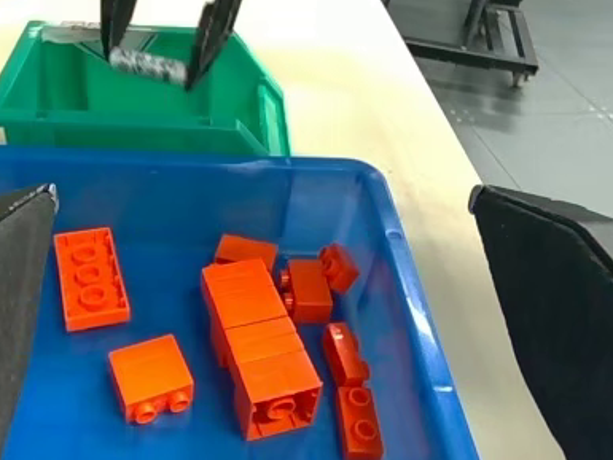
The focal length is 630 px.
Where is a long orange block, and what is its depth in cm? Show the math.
Pixel: (93, 288)
Endpoints: (60, 283), (120, 274)
Apparent size = sqrt((120 - 60)**2 + (283 - 274)**2) = 61 px
Actual size ~ 2.9 cm
Depth = focal length * actual size / apparent size = 630 * 2.9 / 61 = 30.0 cm
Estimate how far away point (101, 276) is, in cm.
30.9
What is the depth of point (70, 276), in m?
0.307
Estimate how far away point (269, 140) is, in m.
0.371
